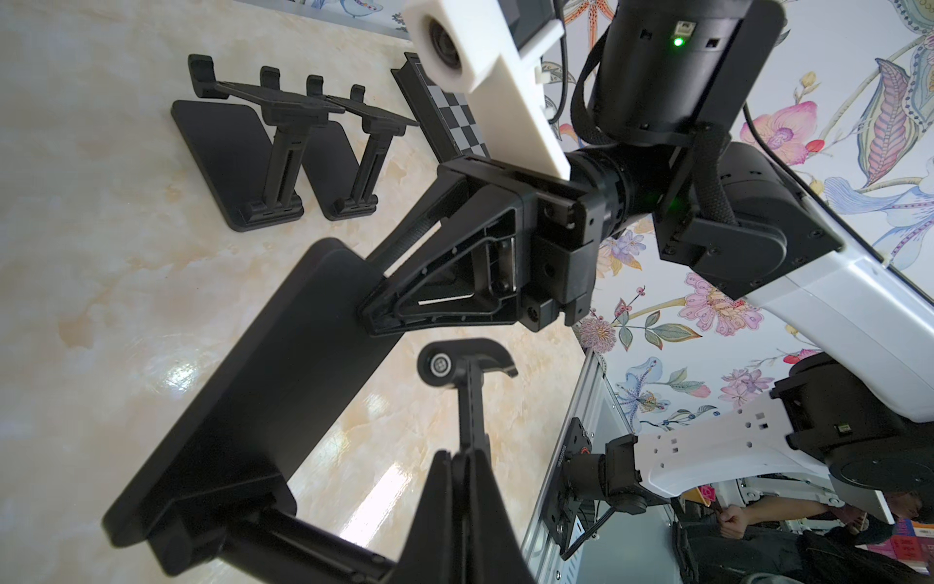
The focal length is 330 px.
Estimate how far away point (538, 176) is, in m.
0.16
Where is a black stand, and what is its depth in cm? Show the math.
Location: (251, 173)
Edge pixels: (173, 117), (300, 167)
Size in the image = √((300 - 173)² + (167 - 117)²) = 136 px
Real size ≈ 11.7 cm
Distance = focal length × real size / size in the image = 330 × 11.7 / 136 = 28.4 cm
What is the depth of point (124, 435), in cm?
20.9
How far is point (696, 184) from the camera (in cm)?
16.9
